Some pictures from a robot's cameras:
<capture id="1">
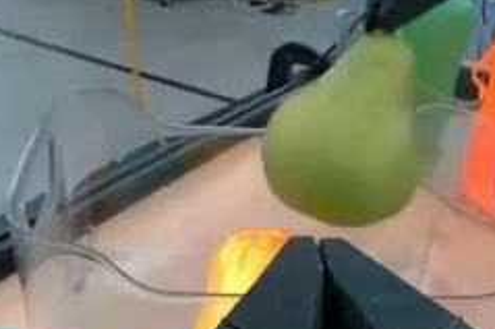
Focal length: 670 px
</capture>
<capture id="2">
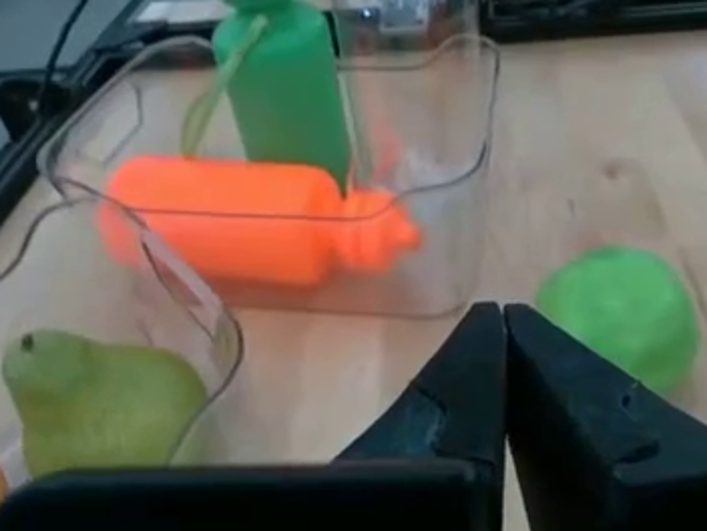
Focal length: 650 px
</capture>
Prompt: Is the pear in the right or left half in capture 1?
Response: Right.

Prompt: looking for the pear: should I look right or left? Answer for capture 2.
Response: Left.

